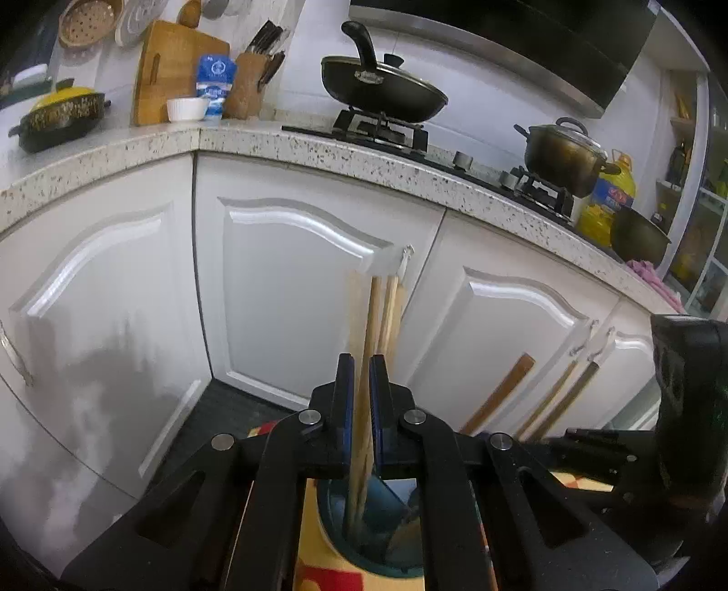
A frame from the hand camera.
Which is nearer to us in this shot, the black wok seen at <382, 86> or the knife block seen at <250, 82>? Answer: The black wok.
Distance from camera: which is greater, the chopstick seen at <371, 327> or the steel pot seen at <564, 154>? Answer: The steel pot.
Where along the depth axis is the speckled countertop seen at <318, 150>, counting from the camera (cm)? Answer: 35.5 cm.
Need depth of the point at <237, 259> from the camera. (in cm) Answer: 51.0 cm.
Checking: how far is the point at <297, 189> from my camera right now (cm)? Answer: 41.4 cm.
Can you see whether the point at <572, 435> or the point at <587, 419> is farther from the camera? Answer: The point at <587, 419>.
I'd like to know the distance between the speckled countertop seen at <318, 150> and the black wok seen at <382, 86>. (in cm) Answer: 24.5 cm.
